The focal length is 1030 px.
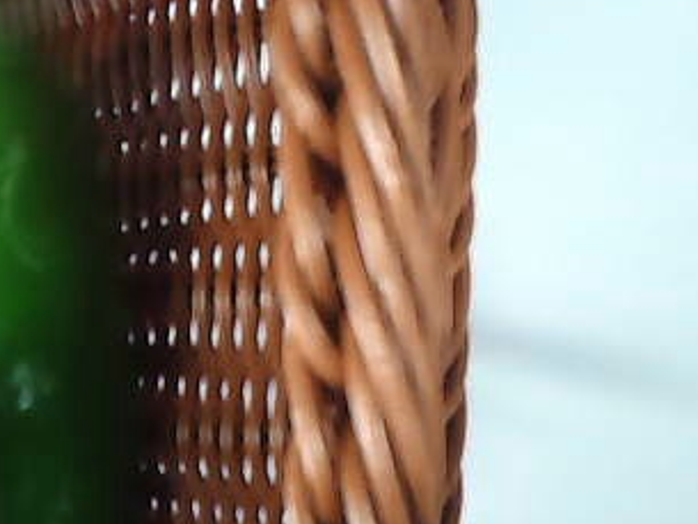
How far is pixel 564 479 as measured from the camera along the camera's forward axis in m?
0.265

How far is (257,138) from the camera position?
18.5cm

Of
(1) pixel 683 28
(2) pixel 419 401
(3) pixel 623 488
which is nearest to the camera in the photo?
(2) pixel 419 401

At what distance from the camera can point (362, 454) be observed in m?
0.093

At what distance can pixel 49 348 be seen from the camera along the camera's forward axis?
0.185 metres

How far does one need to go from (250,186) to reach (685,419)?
13.0cm

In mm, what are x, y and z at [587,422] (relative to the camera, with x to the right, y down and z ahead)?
(62, 42, 266)

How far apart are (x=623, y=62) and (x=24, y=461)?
0.623ft

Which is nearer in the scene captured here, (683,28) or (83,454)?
(83,454)

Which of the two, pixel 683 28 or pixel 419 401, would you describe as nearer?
pixel 419 401

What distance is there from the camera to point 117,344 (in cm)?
19.5

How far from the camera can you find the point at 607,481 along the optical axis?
0.258 metres

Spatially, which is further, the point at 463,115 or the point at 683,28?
the point at 683,28

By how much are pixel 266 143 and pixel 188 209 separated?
0.83 inches

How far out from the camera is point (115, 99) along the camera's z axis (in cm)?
20.4

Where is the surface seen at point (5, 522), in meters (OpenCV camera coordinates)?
(-0.061, 0.046, 0.181)

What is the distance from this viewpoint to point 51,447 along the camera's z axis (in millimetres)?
183

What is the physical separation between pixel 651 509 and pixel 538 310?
62 mm

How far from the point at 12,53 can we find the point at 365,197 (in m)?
0.123

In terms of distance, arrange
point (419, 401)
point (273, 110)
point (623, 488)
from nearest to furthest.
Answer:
point (419, 401), point (273, 110), point (623, 488)

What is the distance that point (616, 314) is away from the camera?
0.269 meters

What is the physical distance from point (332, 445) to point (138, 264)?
4.48 inches

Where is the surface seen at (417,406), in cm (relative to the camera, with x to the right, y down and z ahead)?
(0.6, 1.3, 9.3)
